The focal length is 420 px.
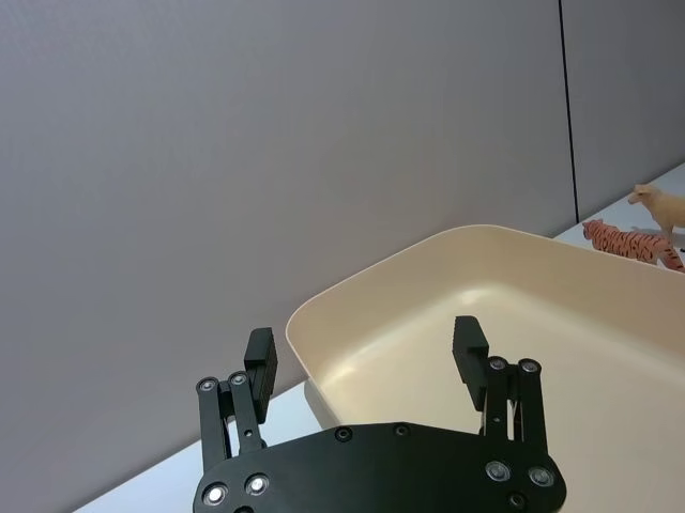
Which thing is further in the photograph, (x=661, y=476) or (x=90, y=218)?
(x=90, y=218)

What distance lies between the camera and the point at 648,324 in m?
0.319

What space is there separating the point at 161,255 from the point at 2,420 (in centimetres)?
16.5

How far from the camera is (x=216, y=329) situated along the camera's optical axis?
372 millimetres

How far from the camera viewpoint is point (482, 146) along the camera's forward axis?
450mm

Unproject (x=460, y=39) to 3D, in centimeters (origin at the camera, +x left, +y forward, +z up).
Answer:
(-11.1, 40.2, 20.3)

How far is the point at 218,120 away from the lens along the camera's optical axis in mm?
324

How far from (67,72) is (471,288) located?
404 millimetres

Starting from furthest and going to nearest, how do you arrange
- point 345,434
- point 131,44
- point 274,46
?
point 274,46
point 131,44
point 345,434

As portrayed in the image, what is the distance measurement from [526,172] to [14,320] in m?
0.506

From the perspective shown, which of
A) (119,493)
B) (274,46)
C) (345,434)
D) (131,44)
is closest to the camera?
(345,434)

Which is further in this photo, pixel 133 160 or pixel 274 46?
pixel 274 46

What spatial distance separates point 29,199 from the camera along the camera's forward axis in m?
0.282

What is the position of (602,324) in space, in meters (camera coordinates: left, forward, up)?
(-0.218, 0.354, -0.063)

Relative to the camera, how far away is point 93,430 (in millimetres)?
344

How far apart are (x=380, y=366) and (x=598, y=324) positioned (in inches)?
7.68

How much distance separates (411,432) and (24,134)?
0.302 m

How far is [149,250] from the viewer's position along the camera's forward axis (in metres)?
0.326

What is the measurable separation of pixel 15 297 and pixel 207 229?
13.9 centimetres

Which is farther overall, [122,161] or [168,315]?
[168,315]

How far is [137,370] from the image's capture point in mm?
348

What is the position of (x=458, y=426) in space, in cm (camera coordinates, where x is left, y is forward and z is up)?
(-8.8, 32.5, -13.7)

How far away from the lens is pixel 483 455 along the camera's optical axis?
0.365 feet
